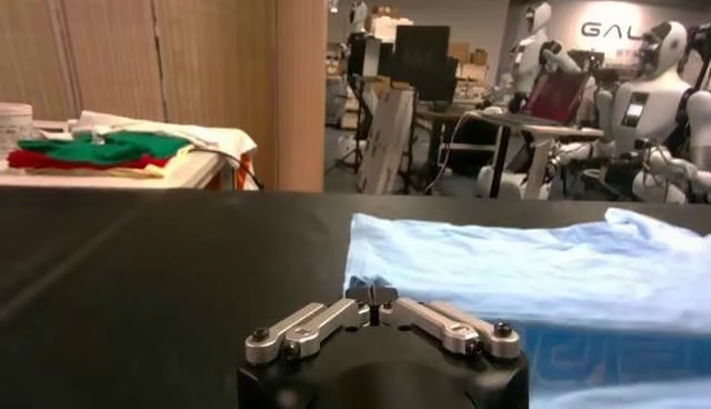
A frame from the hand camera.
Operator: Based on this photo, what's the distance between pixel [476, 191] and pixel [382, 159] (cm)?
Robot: ~110 cm
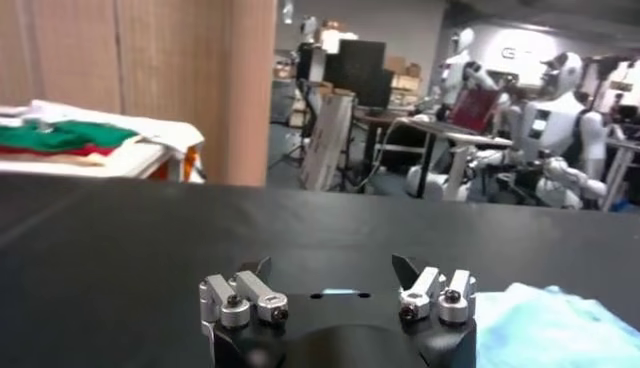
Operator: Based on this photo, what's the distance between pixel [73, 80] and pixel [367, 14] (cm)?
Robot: ~564 cm
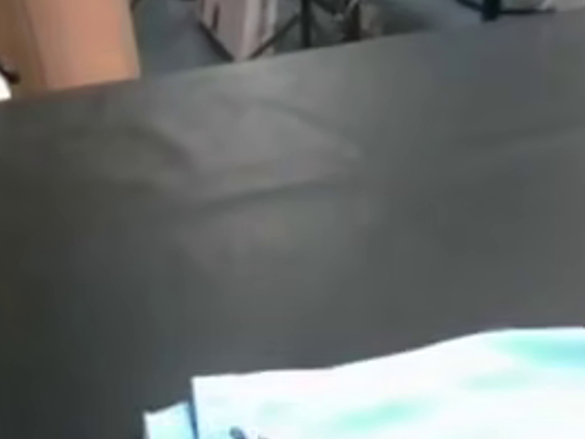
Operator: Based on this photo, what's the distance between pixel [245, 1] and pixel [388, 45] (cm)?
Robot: ~210 cm
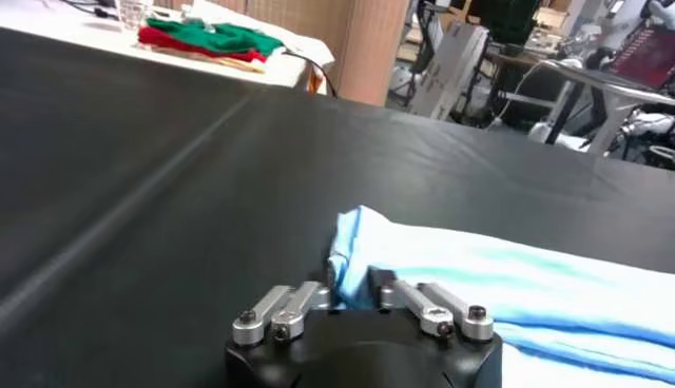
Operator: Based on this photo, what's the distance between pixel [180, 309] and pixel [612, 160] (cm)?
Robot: ~65 cm
